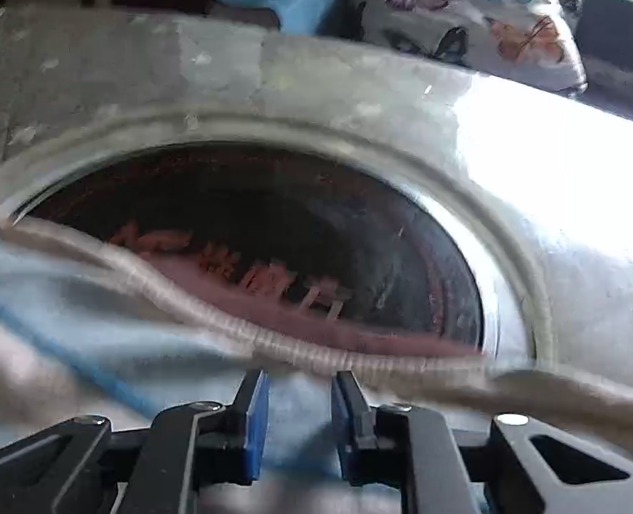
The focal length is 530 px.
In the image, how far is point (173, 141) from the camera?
0.311m

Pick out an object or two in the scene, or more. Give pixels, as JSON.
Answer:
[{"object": "dark glass disc", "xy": [270, 233]}]

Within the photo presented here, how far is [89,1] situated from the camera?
2142 mm

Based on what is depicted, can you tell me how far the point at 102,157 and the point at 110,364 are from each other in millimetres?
176

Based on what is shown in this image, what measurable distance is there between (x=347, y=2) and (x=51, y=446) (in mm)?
1546

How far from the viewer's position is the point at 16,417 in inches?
5.28

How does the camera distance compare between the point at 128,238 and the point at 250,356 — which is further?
the point at 128,238

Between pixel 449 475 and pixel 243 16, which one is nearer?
pixel 449 475

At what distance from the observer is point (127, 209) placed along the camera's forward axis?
25.4cm

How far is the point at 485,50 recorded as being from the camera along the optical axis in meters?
1.254

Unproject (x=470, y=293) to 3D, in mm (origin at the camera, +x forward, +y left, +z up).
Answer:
(230, -69, -16)

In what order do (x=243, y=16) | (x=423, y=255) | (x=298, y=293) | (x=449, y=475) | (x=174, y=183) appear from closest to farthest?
(x=449, y=475)
(x=298, y=293)
(x=423, y=255)
(x=174, y=183)
(x=243, y=16)

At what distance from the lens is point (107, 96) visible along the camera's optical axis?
0.354 metres

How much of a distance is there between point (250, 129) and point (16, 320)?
204 millimetres

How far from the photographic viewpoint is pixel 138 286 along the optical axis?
0.578ft

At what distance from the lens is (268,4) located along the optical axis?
1.118 metres

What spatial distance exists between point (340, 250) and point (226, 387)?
107 millimetres

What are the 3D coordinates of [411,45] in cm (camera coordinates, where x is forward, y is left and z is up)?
(128.2, -25.0, 54.5)
